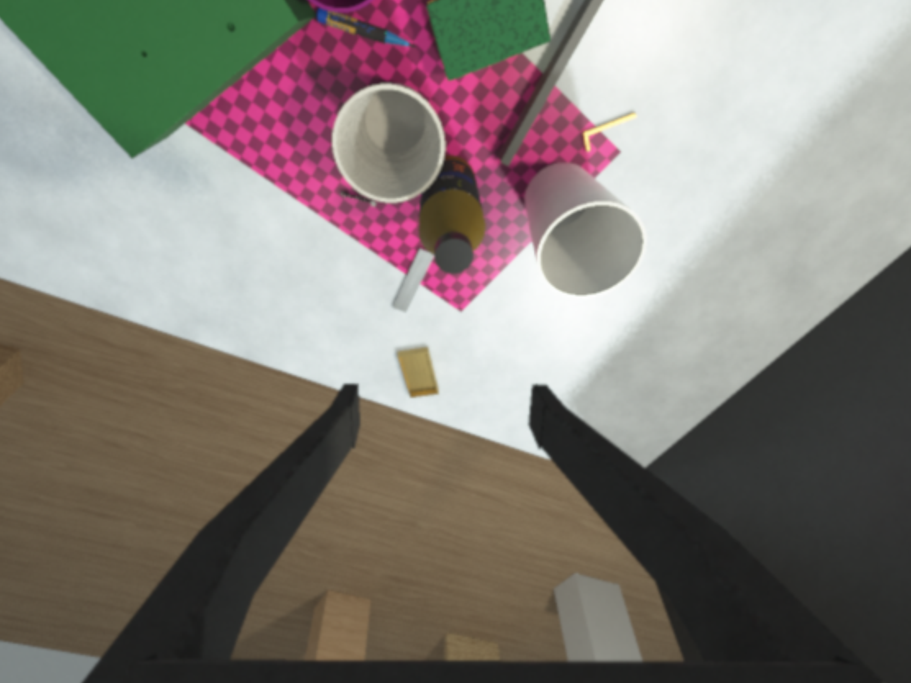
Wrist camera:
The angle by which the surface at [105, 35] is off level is 0 deg.
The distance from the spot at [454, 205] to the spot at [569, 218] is 7.4 inches.
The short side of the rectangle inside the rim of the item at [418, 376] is 1.5 inches.
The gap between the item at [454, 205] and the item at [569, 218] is 1.8 inches.
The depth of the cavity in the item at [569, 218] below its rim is 5.0 inches.
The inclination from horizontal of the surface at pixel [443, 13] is 0 deg.
